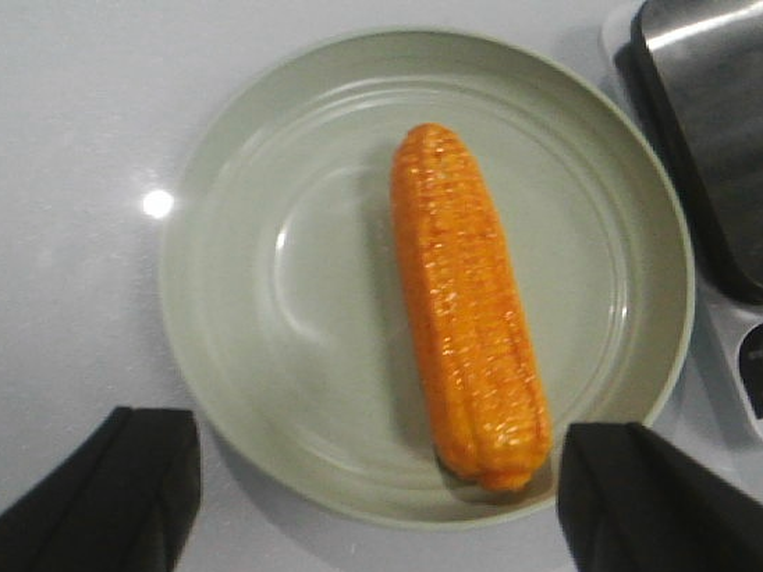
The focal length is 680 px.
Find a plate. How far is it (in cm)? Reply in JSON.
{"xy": [284, 316], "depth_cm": 26.5}
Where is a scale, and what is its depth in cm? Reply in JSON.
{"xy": [727, 77], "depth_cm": 28.4}
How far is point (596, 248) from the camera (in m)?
0.283
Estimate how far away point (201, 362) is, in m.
0.240
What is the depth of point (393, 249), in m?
0.279
